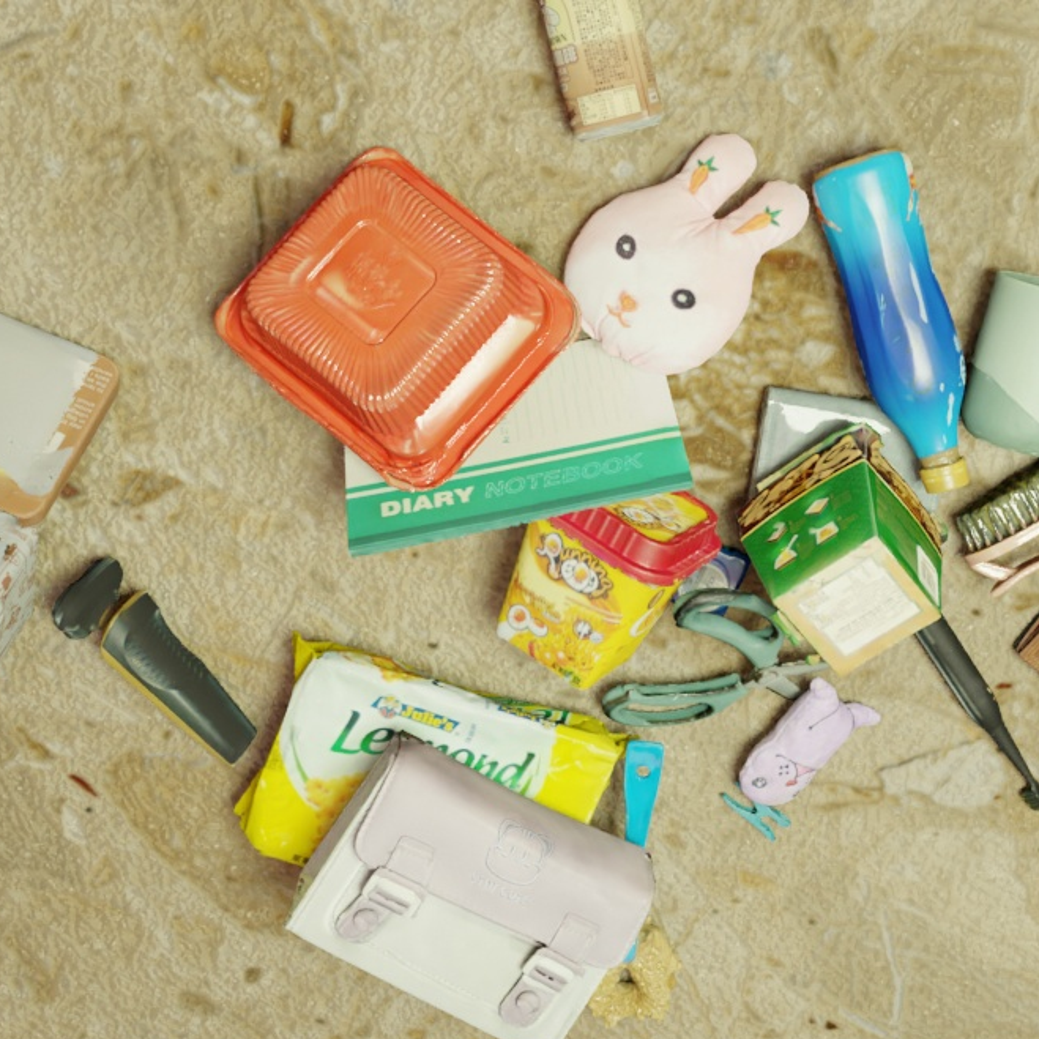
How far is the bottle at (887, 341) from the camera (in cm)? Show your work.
Opposite edges: (854, 157), (950, 490)
True size parallel to the image plane ≈ 22.3 cm
Size in the image = √((950 - 854)² + (490 - 157)²) = 347 px
Focal length ≈ 1450 px
Distance = focal length · true size / size in the image = 1450 · 22.3 / 347 = 93.2 cm
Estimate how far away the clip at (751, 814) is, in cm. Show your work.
Opposite edges: (722, 792), (776, 837)
True size parallel to the image plane ≈ 5.1 cm
Size in the image = √((776 - 722)² + (837 - 792)²) = 70 px
Distance = focal length · true size / size in the image = 1450 · 5.1 / 70 = 105.6 cm
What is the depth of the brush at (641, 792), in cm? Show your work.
Opposite edges: (652, 740), (614, 1025)
True size parallel to the image plane ≈ 20.6 cm
Size in the image = √((652 - 614)² + (1025 - 740)²) = 288 px
Distance = focal length · true size / size in the image = 1450 · 20.6 / 288 = 103.7 cm
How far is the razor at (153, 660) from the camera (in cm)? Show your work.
Opposite edges: (73, 580), (242, 755)
True size parallel to the image plane ≈ 16.4 cm
Size in the image = √((242 - 73)² + (755 - 580)²) = 243 px
Distance = focal length · true size / size in the image = 1450 · 16.4 / 243 = 97.9 cm
